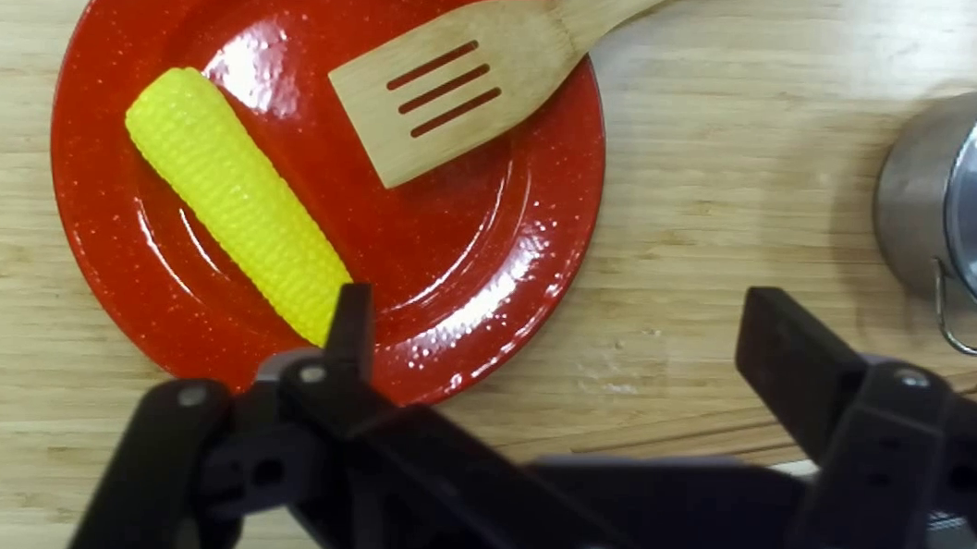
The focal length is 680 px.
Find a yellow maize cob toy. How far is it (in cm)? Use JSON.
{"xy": [190, 138], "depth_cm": 28.8}
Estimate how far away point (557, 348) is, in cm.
34.7
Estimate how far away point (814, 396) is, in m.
0.131
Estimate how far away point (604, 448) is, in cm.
35.2
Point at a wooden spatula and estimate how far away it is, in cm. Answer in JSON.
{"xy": [454, 82], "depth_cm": 30.4}
